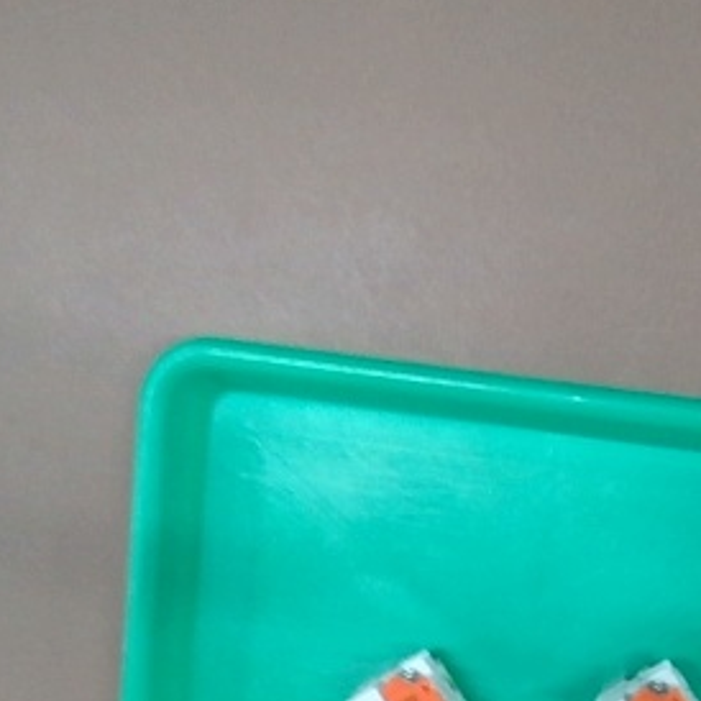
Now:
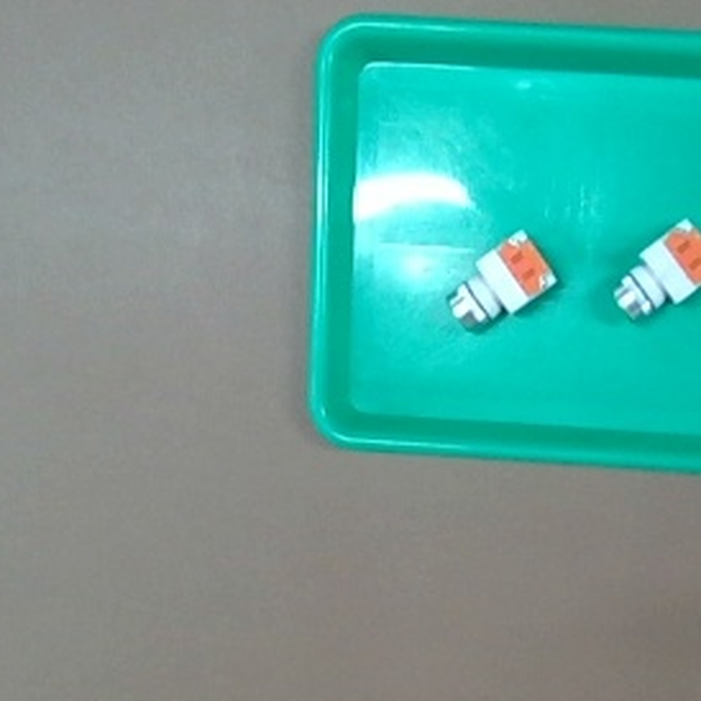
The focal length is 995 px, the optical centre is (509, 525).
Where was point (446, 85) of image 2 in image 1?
[333, 431]
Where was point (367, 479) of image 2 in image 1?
out of view
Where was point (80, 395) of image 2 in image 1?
out of view
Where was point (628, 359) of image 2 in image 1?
out of view
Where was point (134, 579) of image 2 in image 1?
out of view
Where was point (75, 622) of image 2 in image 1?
out of view
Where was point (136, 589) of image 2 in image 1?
out of view
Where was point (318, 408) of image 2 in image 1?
out of view
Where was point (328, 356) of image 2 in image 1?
out of view
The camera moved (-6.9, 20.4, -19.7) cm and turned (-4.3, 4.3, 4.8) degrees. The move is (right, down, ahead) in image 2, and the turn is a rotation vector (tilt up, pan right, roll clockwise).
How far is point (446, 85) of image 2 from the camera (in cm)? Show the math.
Same point in image 1: (333, 431)
Lens distortion: small
Without the rotation = (333, 431) rotated by (4.3, -4.3, -4.8) degrees = (242, 372)
Shift in y = 372 - 85 = 287 px
Pixels from centre = 372 - 525 = -153 px
Depth = (focal length × move down - pixels from centre × move ahead) / shift = (995 × 20.4 - (-153) × (-19.7)) / 287 = (20298 - 3014.1) / 287 = 17283.9 / 287 = 60.2 cm
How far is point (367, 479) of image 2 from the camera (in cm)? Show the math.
Same point in image 1: out of view, so can't triangulate
Estimated depth ≈ 64.9 cm
